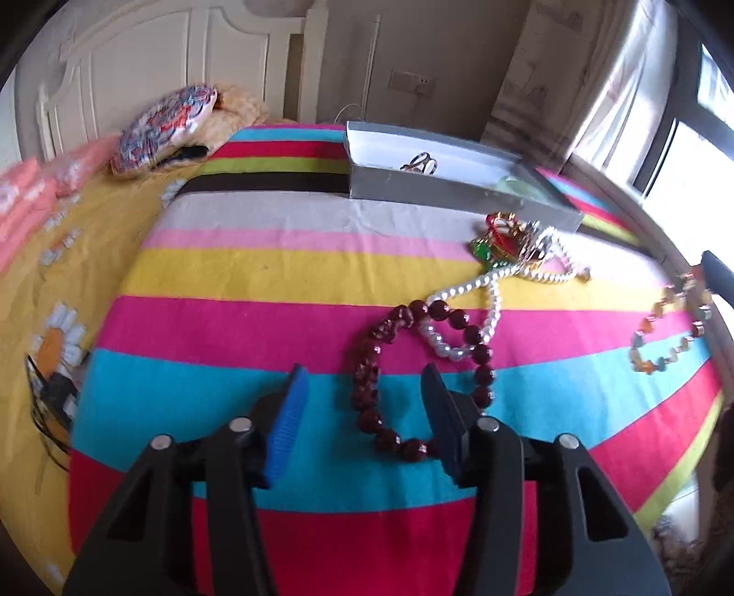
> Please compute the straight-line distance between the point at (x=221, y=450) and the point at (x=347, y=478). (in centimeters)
The vector from the point at (x=221, y=450) to the point at (x=347, y=478) has a length of 6.2cm.
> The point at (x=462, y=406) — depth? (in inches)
In this image, the depth of the point at (x=462, y=406) is roughly 3.4in.
